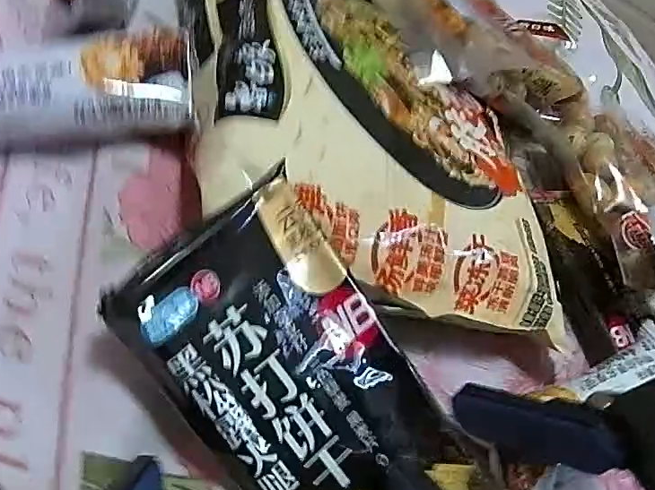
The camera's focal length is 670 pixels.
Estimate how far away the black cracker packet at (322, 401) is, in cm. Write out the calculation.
True span ≈ 5.1 cm
Edges: (225, 470), (398, 349)
Span in pixels = √((398 − 225)² + (470 − 349)²) = 211 px
Depth = focal length × true span / span in pixels = 670 × 5.1 / 211 = 16.2 cm
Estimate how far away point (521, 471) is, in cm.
18.6
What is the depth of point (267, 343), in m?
0.152
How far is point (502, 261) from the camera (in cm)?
21.1
